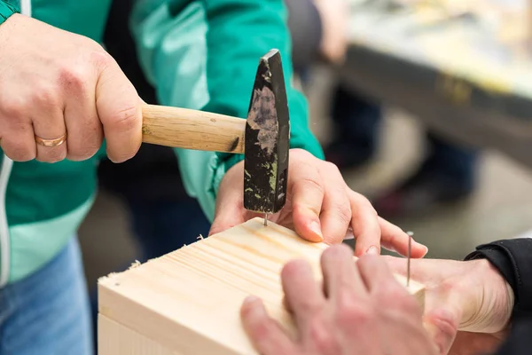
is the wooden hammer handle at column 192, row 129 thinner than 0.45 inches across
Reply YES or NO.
NO
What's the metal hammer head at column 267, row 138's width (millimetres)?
about 29 millimetres
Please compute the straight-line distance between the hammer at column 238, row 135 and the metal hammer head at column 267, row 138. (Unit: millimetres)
about 26 millimetres
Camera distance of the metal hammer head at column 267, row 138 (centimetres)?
about 69.4 centimetres
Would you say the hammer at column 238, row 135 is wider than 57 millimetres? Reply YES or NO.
YES
